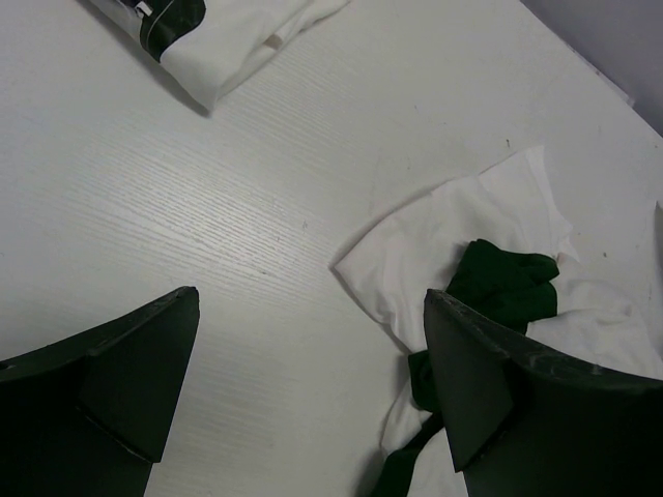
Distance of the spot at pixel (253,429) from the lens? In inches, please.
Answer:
11.9
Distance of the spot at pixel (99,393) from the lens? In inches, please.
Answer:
3.4
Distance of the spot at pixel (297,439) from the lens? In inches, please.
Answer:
12.5
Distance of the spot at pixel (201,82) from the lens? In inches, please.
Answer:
10.8
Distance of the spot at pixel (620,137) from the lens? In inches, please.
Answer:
20.9
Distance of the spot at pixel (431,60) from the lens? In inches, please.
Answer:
15.7
